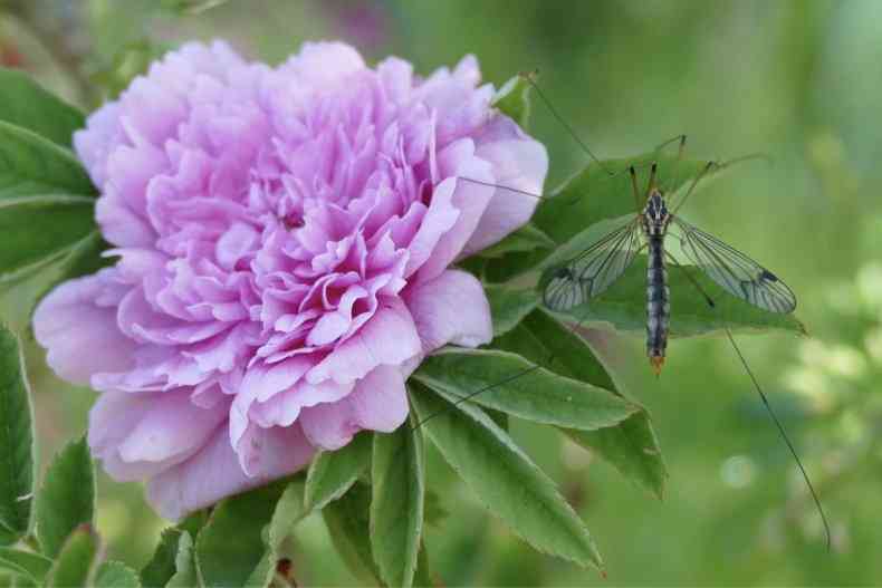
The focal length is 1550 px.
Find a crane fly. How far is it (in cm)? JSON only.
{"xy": [658, 258], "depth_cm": 20.9}
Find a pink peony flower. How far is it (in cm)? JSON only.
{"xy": [279, 257], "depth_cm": 20.7}
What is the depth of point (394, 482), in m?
0.20
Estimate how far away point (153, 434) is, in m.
0.20
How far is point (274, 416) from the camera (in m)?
0.19
